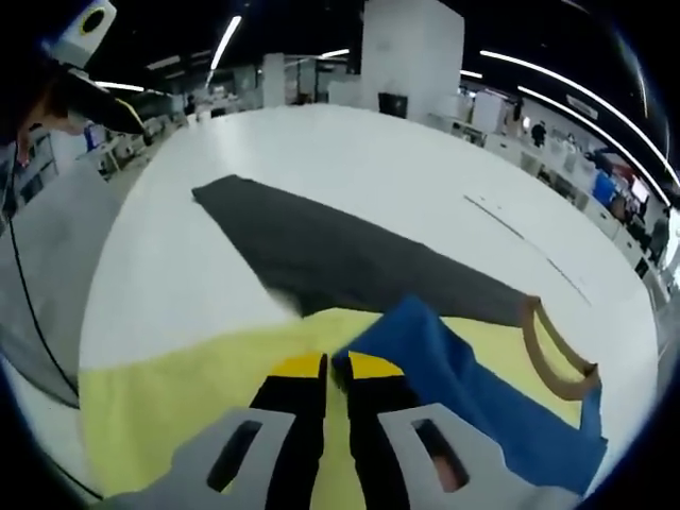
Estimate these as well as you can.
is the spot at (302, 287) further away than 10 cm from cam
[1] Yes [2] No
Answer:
[1]
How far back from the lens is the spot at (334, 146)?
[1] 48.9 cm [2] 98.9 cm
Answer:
[1]
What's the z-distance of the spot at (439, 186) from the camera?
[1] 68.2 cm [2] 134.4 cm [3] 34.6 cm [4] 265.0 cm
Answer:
[3]
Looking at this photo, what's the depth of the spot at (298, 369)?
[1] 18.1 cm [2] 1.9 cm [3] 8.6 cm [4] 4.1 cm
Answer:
[3]
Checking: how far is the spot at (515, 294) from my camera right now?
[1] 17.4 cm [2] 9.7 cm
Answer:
[1]
